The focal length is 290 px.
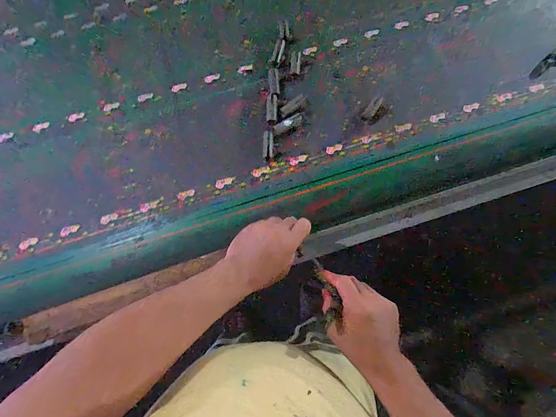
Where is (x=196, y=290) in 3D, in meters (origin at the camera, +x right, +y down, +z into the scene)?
(-0.110, 0.111, 0.390)

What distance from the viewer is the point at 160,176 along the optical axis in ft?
1.853

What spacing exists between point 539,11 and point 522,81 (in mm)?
210

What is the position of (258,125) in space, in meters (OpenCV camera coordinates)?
(-0.039, -0.168, 0.581)

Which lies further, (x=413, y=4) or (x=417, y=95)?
(x=413, y=4)

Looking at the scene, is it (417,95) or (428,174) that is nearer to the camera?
(428,174)

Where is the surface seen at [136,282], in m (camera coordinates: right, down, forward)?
(-0.223, 0.116, 0.456)

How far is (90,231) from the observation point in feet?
1.797

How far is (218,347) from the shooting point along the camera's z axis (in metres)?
0.388

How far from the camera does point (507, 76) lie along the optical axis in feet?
2.026

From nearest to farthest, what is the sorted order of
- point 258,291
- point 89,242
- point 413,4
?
point 258,291 < point 89,242 < point 413,4

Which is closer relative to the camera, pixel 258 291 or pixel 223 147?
pixel 258 291

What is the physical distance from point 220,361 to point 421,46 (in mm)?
749

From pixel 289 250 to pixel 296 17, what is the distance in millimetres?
544

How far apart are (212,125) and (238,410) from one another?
1.617 feet

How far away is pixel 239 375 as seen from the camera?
1.079 feet

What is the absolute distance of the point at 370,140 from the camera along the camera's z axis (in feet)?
1.909

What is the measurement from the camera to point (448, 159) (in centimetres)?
55.1

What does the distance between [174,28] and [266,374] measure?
66.5cm

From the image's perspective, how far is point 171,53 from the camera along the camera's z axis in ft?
2.013

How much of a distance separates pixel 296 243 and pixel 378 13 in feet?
1.941

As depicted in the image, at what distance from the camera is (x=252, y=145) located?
572mm

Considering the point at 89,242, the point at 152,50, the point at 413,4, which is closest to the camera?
the point at 89,242
